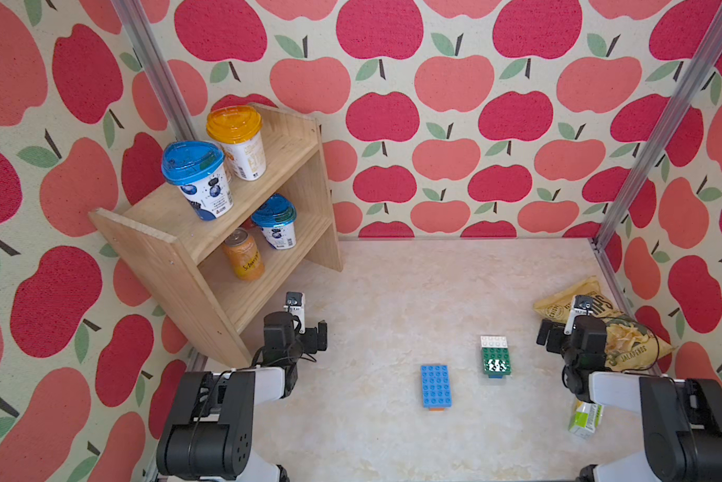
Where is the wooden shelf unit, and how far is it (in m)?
(243, 216), 0.684 m
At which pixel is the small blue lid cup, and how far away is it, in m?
(276, 216), 0.847 m
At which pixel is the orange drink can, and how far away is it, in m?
(244, 256), 0.798 m
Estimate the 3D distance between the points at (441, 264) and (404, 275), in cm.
12.1
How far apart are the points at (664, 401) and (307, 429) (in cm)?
69.1
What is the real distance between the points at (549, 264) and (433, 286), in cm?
37.1
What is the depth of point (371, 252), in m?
1.210
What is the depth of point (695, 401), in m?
0.516
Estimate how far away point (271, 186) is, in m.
0.733
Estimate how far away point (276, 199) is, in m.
0.876
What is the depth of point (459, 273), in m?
1.159
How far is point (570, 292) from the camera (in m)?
1.056
